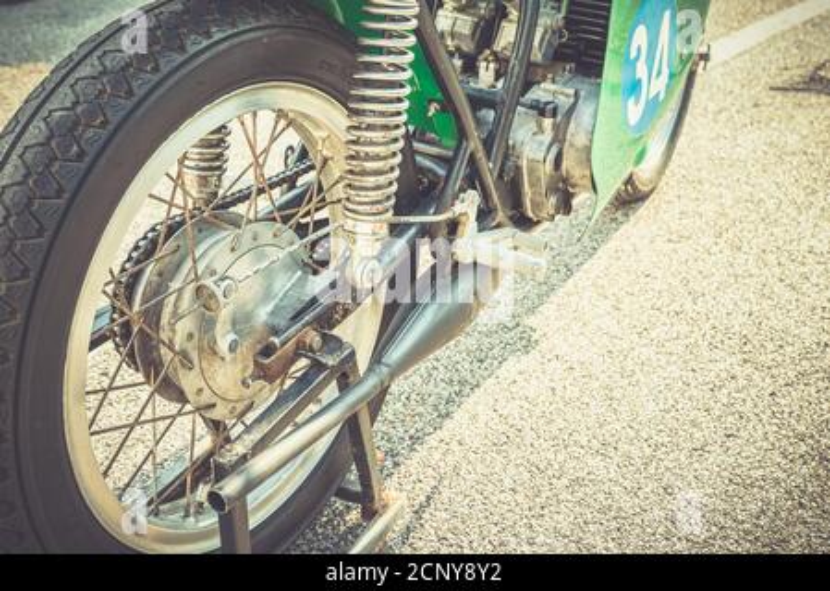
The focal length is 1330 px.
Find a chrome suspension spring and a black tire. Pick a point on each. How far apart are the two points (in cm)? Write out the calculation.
Chrome suspension spring: at (206, 167), depth: about 150.4 cm
Black tire: at (662, 159), depth: about 243.0 cm
Offset across the image: about 69.5 cm
Depth offset = 243.0 - 150.4 = 92.6 cm
Distance = sqrt(offset across the image^2 + depth offset^2) = sqrt(69.5^2 + 92.6^2) = 115.8 cm
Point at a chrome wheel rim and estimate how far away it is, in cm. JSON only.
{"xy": [78, 366], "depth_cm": 127.3}
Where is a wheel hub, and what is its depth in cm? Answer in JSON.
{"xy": [219, 311], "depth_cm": 139.0}
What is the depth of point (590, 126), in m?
1.808
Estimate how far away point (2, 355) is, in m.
1.209
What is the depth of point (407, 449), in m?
1.756
